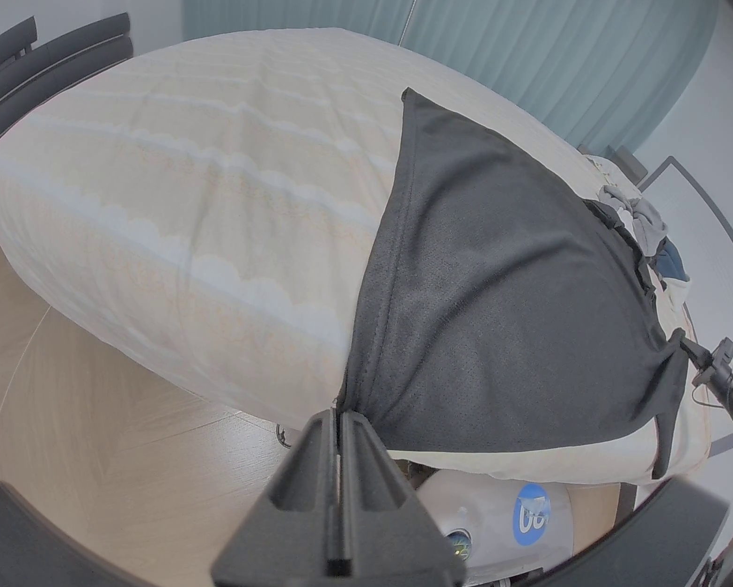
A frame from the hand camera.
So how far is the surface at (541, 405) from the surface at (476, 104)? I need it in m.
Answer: about 0.654 metres
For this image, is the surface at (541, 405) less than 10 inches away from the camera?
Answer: yes
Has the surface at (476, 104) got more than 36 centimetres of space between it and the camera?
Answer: yes
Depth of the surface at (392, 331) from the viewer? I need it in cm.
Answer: about 11.5 centimetres
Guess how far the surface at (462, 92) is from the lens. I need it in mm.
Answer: about 519 millimetres
